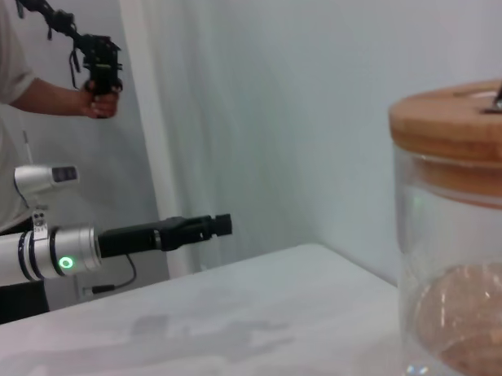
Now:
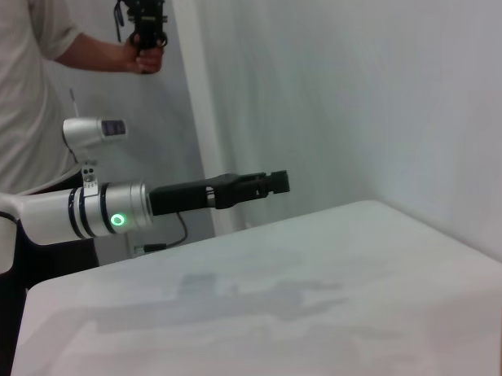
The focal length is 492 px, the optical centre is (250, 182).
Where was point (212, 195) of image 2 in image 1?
[158, 238]
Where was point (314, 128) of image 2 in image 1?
[264, 171]
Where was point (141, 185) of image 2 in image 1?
[90, 229]
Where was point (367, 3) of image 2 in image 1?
[308, 60]
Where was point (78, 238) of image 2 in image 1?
[27, 280]
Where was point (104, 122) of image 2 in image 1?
[55, 169]
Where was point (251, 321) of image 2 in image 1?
[197, 360]
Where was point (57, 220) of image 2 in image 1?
[7, 263]
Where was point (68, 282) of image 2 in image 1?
[16, 326]
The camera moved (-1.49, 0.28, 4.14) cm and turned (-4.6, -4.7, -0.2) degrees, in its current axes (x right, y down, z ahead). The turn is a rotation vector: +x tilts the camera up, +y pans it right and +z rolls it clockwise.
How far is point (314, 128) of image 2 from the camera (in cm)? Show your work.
Match in image 1: (264, 171)
Lens distortion: small
With the camera's turn undone = (264, 171) rotated by (4.6, 4.7, 0.2) degrees = (305, 131)
Parallax in x = 305 - 314 = -9 px, too small to triangulate
Depth by eye: about 105.8 cm
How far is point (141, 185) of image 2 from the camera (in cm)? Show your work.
Match in image 1: (90, 229)
Lens distortion: small
With the camera's turn undone = (90, 229) rotated by (4.6, 4.7, 0.2) degrees = (134, 188)
Parallax in x = 134 - 141 = -7 px, too small to triangulate
Depth by eye: about 51.5 cm
